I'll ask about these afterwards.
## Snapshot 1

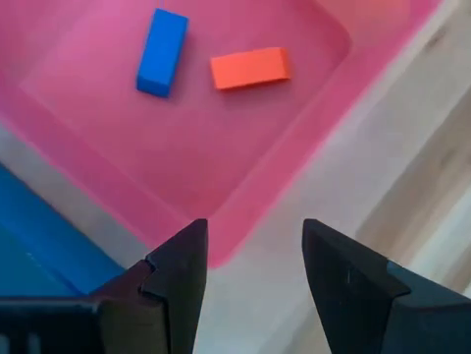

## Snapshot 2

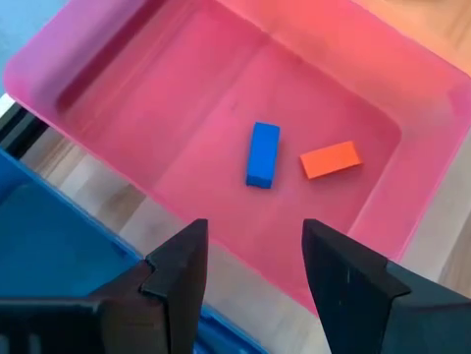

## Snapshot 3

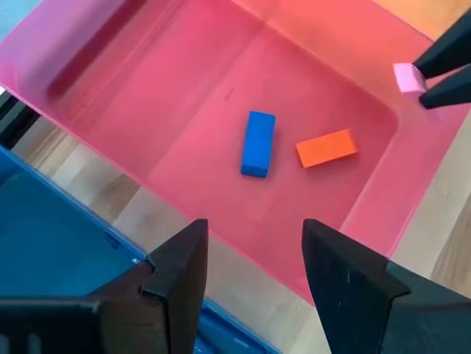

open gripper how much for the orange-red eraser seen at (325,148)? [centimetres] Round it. 2 centimetres
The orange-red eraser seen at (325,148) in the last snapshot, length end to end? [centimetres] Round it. 5 centimetres
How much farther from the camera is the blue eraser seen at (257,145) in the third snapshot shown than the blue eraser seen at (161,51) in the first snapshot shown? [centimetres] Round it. 5 centimetres
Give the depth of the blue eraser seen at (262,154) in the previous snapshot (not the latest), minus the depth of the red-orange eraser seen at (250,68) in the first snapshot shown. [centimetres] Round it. 5 centimetres
